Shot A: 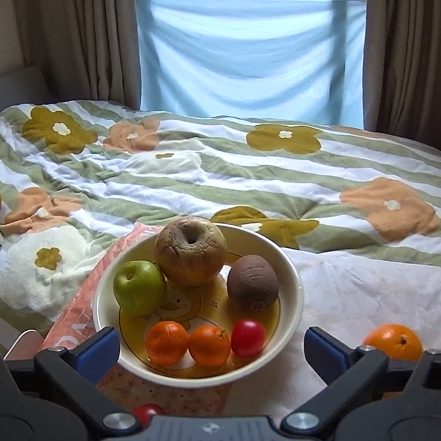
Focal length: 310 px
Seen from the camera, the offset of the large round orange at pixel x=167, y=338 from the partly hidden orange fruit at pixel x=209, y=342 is 0.03 m left, 0.00 m up and 0.00 m forward.
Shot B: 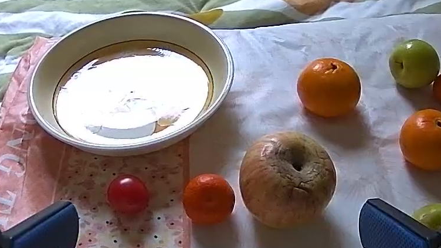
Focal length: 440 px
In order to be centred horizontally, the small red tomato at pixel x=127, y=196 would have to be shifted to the right.
